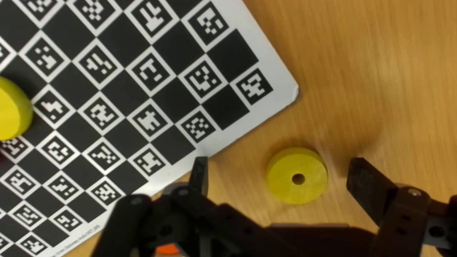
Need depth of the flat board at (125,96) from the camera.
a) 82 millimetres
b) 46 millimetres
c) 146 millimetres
c
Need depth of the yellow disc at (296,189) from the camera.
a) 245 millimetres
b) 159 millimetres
b
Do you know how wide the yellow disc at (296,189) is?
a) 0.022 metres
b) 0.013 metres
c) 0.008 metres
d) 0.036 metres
d
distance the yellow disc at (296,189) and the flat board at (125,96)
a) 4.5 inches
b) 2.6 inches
a
